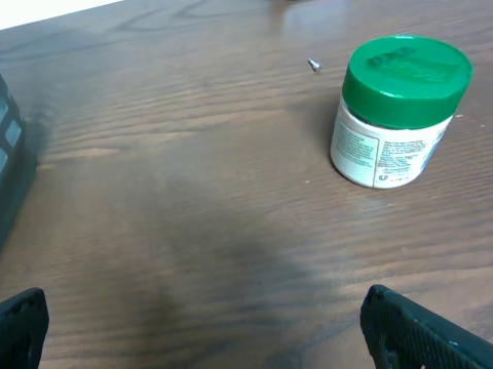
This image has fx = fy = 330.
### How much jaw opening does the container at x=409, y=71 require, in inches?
The container at x=409, y=71: about 2.6 inches.

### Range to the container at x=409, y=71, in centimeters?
It's roughly 19.3 centimeters from the lens.

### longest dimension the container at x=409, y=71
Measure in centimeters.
Roughly 10.1 centimeters at its longest.

